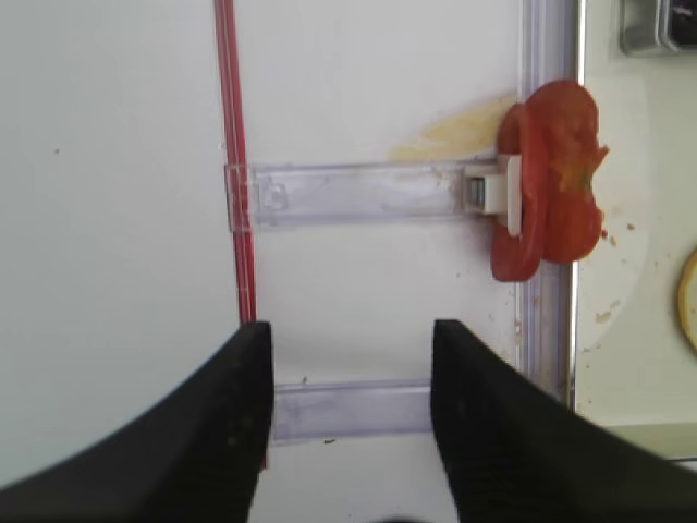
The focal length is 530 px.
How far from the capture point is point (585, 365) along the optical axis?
0.324 m

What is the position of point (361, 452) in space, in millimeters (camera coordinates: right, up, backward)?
(7, -135, -336)

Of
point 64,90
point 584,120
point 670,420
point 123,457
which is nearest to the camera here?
point 123,457

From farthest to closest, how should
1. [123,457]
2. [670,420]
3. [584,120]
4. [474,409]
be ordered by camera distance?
1. [670,420]
2. [584,120]
3. [474,409]
4. [123,457]

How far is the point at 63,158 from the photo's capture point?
0.989 feet

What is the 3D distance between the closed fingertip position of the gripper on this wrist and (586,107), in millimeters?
185

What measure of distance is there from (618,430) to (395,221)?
0.189 meters

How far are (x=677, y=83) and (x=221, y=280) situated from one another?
27.9 centimetres

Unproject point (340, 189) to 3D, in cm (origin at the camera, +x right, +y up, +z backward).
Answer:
(-0.5, 2.7, -30.5)

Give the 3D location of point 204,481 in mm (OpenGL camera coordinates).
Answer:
(-19, -32, -70)

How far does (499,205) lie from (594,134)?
0.171ft

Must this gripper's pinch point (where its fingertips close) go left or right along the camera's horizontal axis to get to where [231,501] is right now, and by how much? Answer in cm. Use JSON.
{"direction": "left", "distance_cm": 2.0}

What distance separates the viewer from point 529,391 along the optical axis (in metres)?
0.086

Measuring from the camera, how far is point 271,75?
0.965ft

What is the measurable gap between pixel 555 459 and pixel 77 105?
0.306m

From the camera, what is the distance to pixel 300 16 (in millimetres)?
289

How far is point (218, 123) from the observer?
0.299 meters

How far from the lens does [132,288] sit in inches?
12.41

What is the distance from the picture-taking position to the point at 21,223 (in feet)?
1.011

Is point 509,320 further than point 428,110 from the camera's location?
Yes

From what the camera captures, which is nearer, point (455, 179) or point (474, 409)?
point (474, 409)

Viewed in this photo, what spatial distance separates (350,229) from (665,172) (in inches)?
7.12

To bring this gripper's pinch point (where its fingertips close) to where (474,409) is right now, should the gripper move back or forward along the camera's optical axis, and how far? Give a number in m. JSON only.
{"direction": "back", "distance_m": 0.033}

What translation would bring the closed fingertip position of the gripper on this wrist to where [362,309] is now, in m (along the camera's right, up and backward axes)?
(0.006, -0.016, -0.197)

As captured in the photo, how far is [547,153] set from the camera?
26.3 cm

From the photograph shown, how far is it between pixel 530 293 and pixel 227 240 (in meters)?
0.182
